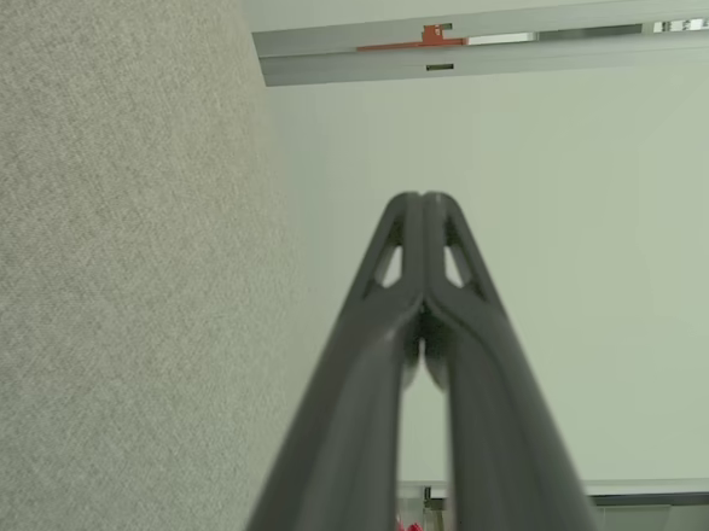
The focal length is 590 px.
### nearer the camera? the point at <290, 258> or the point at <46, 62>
the point at <46, 62>

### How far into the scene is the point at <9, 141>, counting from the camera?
7.6 in

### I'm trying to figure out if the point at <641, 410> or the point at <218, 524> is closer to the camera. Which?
the point at <218, 524>

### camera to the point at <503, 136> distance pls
30.3 in

